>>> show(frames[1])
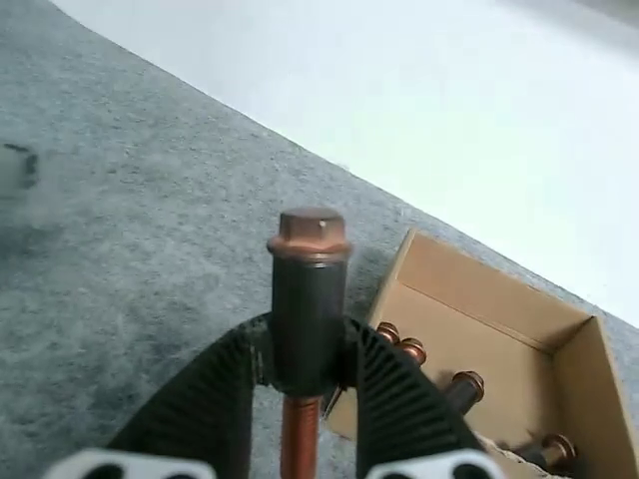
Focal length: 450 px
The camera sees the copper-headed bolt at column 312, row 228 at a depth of 0.106 m.
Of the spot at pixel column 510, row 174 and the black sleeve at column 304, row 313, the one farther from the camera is the spot at pixel column 510, row 174.
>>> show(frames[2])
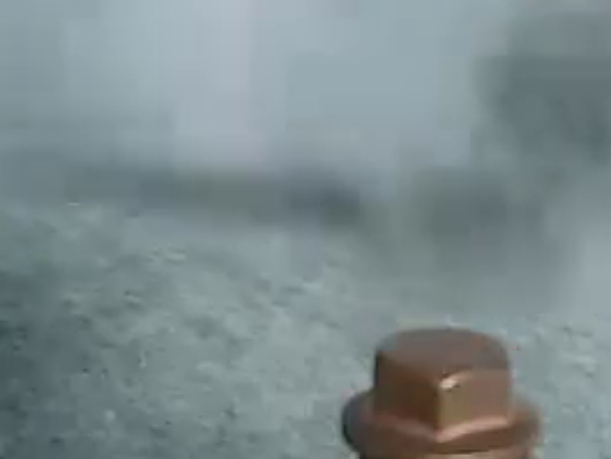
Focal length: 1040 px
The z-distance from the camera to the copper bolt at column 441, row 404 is 0.095 m.
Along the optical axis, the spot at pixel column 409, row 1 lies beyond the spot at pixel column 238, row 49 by 0.079 m.
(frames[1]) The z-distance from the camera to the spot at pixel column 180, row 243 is 0.308 m.
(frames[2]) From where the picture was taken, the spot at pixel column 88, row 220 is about 0.343 m away.
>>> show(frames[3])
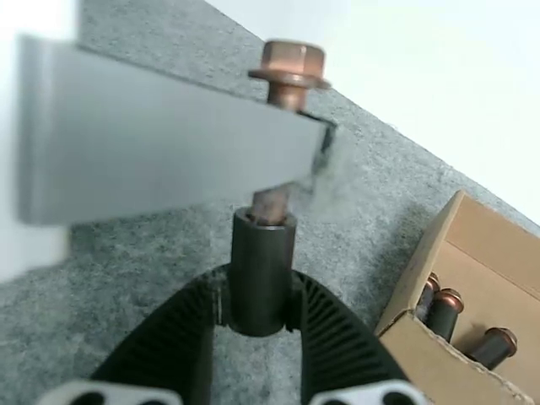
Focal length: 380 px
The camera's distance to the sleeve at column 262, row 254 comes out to 0.106 m.
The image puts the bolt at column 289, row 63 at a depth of 0.093 m.
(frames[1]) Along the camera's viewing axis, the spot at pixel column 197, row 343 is 0.249 m out.
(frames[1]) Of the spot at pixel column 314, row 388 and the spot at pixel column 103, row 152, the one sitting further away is the spot at pixel column 103, row 152.
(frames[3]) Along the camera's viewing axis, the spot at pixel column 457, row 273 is 0.306 m out.
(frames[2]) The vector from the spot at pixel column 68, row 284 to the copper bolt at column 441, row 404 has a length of 0.234 m.
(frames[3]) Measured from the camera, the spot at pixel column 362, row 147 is 0.416 m away.
